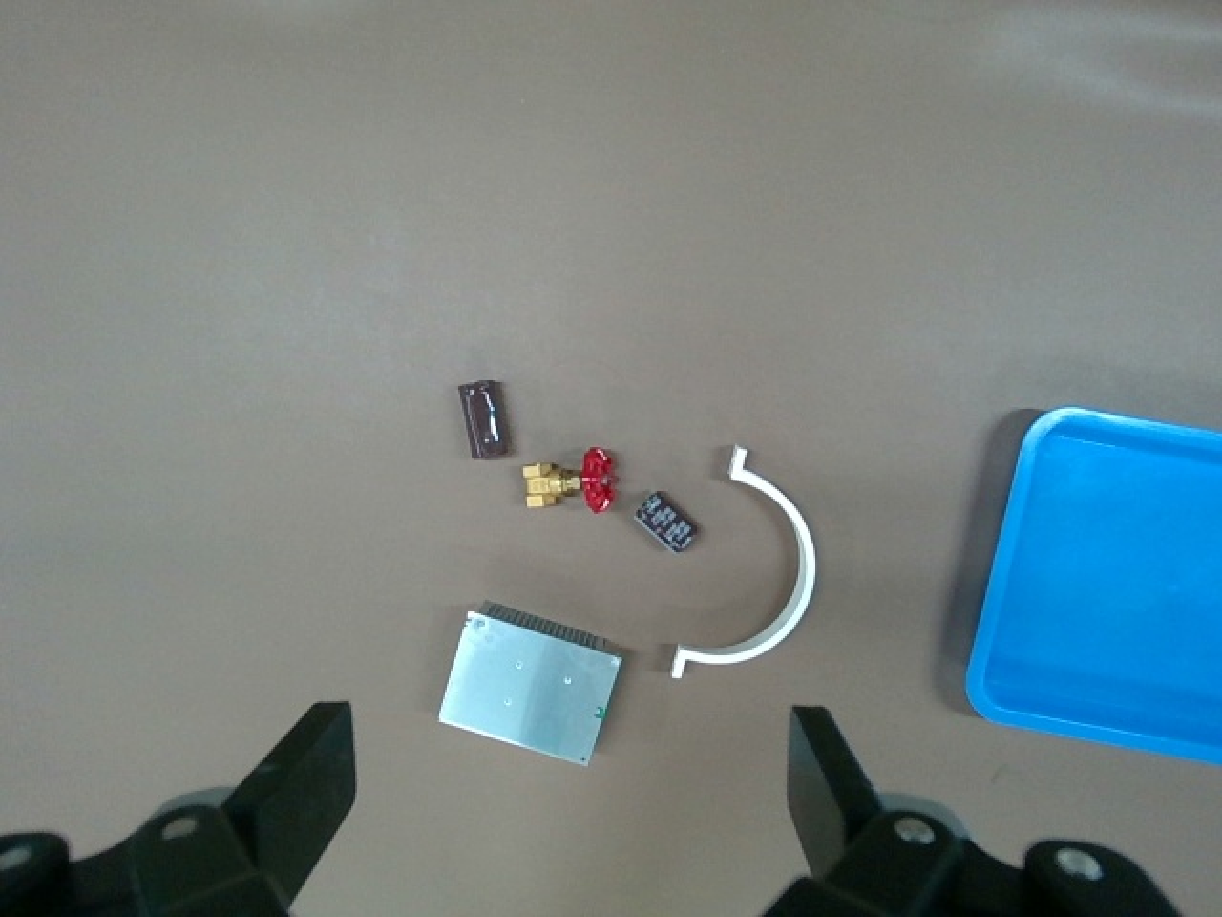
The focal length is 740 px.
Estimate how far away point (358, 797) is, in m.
0.657
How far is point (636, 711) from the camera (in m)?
0.642
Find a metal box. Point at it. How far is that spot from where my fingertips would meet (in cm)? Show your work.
Where the fingertips would meet: at (570, 746), depth ≈ 16.4 cm
Metal box: at (531, 679), depth ≈ 60.3 cm
Ahead = object depth − fingertip depth = 60.3 − 16.4 = 43.9 cm
Right of the fingertips ≈ -5.9 cm
Down from the fingertips ≈ 11.1 cm
Total distance = √(ahead² + right² + down²) = √(43.9² + (-5.9)² + 11.1²) = 45.7 cm
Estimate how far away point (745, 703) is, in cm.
63.9
